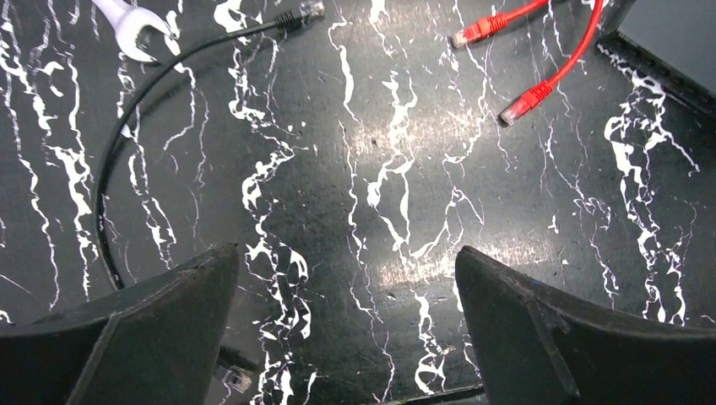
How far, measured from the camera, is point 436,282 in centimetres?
31.9

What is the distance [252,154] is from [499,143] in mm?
214

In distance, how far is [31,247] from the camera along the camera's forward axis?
1.046 feet

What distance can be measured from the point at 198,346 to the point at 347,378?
244 millimetres

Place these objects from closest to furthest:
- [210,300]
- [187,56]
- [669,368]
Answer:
[669,368] → [210,300] → [187,56]

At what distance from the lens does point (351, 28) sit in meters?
0.311

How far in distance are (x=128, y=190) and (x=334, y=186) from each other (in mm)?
180

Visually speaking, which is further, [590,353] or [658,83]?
[658,83]

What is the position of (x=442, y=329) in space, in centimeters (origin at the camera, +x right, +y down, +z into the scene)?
(8.0, 10.9, 32.1)

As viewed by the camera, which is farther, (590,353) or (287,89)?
(287,89)

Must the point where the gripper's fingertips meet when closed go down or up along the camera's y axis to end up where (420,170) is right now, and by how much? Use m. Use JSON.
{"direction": "up", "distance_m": 0.048}

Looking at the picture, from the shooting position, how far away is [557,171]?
1.035ft

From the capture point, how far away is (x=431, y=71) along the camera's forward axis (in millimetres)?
312

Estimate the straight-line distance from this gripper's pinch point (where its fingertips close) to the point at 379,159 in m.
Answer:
0.178

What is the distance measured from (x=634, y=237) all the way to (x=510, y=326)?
30.2cm

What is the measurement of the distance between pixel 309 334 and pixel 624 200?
30.1 centimetres

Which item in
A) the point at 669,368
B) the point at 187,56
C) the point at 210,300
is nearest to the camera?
the point at 669,368

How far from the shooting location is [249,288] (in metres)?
0.320

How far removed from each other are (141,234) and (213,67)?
15.8cm

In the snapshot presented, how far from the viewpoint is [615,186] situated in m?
0.316

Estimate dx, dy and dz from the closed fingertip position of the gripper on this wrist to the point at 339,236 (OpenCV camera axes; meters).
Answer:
(-0.008, 0.009, 0.169)

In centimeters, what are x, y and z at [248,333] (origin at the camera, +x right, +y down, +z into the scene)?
(-9.1, 11.3, 32.2)

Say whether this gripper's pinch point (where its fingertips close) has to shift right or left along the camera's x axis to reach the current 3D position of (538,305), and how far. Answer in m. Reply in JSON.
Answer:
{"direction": "right", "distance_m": 0.046}

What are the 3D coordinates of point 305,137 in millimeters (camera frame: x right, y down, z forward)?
(-40, -59, 315)

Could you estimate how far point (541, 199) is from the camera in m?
0.317

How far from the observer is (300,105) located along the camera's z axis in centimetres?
31.4

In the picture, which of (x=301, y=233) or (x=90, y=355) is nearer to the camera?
(x=90, y=355)
